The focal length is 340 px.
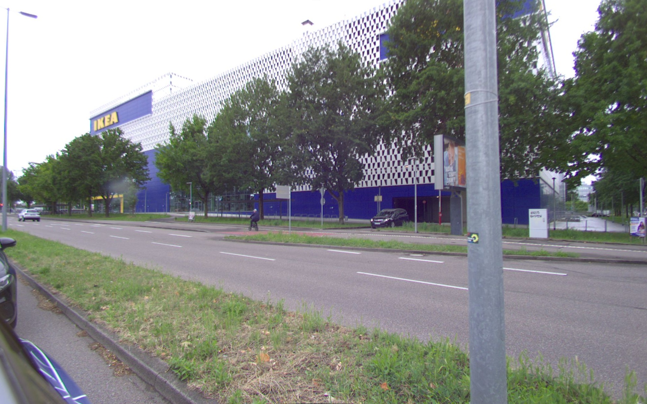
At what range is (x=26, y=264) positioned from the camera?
8.09m

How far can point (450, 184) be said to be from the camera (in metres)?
18.1

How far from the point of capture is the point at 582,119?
19.7m

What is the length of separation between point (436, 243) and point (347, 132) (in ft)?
50.0

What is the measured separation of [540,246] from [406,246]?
19.1 feet

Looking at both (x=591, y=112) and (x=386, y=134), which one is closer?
(x=591, y=112)

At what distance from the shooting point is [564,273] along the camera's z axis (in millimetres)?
8170

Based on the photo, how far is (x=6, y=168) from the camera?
59.6 ft

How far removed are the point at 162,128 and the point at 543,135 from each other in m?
77.6

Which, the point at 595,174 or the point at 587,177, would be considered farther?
the point at 595,174

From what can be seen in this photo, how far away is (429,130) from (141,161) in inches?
1995

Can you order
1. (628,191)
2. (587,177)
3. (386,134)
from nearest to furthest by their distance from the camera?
1. (587,177)
2. (386,134)
3. (628,191)

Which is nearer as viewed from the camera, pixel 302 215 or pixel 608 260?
pixel 608 260

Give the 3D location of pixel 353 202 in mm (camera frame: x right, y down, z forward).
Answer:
(4830, 230, 46535)

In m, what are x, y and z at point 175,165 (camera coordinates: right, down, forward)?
(-17.72, -4.23, 41.61)

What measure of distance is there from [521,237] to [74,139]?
73.2 metres

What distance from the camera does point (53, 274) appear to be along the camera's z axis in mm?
6792

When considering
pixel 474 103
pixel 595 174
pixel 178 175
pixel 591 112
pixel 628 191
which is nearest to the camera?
pixel 474 103

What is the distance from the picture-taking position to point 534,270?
868cm

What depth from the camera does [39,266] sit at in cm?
791

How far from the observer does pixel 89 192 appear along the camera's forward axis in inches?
2509

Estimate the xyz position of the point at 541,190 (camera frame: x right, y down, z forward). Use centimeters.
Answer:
(2206, -101, 3334)

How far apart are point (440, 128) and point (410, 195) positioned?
15327 mm
